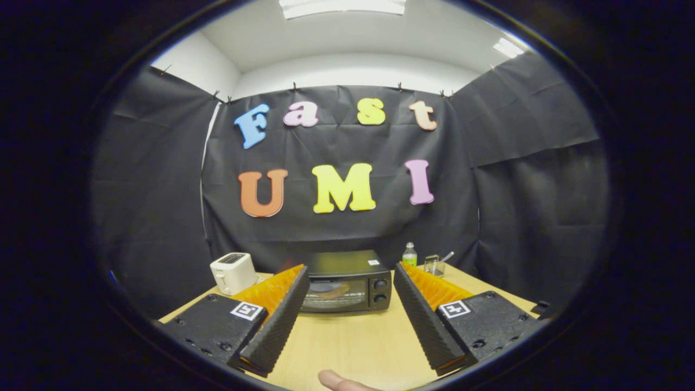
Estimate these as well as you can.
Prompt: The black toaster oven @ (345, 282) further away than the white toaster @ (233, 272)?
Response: no

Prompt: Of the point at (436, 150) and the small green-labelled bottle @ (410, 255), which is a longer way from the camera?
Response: the point at (436, 150)

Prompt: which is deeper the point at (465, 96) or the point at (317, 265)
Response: the point at (465, 96)

